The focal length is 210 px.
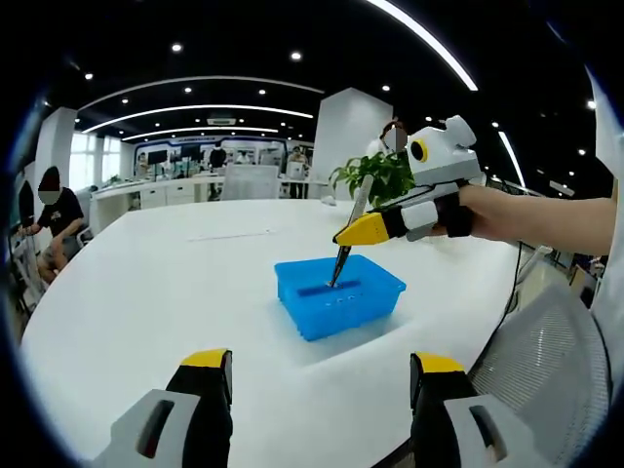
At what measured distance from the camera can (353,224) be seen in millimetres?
192

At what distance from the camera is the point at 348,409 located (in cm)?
15.8

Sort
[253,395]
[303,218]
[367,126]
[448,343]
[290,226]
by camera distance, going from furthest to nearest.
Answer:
[367,126] > [303,218] > [290,226] > [448,343] > [253,395]

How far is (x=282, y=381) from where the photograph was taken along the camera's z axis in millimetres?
181

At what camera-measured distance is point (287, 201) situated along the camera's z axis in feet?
3.68

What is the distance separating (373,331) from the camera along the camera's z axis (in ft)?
0.88

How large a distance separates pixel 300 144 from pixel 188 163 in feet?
9.55

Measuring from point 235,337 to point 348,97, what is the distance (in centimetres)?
361.3

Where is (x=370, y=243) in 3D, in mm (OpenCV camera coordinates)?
(45, -10, 188)

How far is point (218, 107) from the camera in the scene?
3.26m

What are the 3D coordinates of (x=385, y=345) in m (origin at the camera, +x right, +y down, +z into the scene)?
(0.084, 0.123, 0.246)

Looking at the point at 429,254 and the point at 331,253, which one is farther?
the point at 429,254

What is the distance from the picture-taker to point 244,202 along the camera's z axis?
1011mm

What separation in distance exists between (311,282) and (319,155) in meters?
3.60

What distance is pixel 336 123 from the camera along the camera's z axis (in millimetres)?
2948

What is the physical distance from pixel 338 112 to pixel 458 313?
139.97 inches

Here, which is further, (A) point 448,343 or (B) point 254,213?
(B) point 254,213

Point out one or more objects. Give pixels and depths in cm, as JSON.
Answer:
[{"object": "tweezers", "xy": [338, 261], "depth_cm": 20.8}, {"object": "blue container", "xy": [338, 293], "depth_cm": 34.3}]
